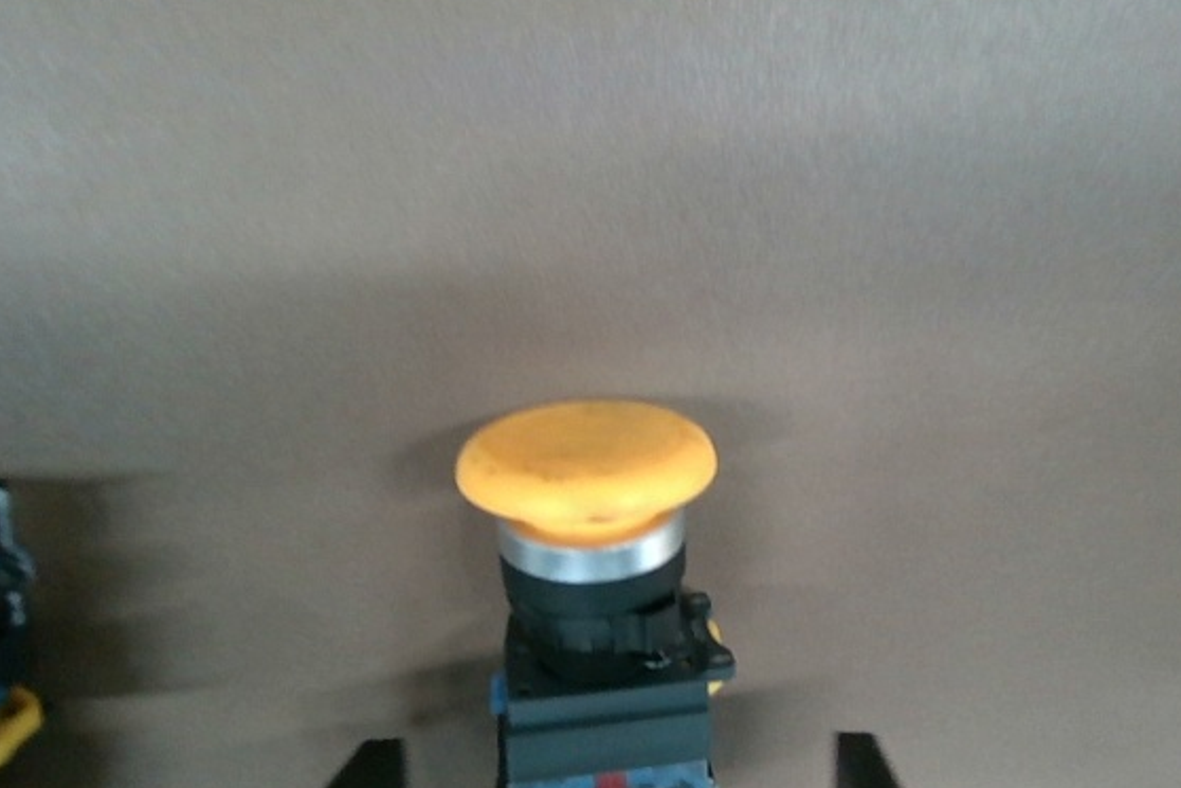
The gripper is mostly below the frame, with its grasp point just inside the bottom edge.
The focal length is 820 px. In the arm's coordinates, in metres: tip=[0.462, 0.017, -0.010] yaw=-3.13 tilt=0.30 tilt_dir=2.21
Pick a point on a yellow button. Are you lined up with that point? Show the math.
Yellow button: pixel (576, 473)
Where the gripper would land: (624, 762)
Error right in the image: about -0.006 m
Error up in the image: about 0.072 m
Image right, in the arm's axes = (cos(yaw), sin(yaw)) = (cos(-3.13), sin(-3.13)) = (-1.000, -0.012)
Image up, in the arm's axes = (-sin(yaw), cos(yaw)) = (0.012, -1.000)
Move = error right * image right + error up * image up = -0.006 * (-1.000, -0.012) + 0.072 * (0.012, -1.000) = (0.007, -0.072) m
Goal = tip + move = (0.462, 0.017) + (0.007, -0.072) = (0.469, -0.055) m
Length of the move = sqrt(0.007^2 + (-0.072)^2) = 0.072 m
Lined up (within 0.02 m)? 0.072 >= 0.02, so no
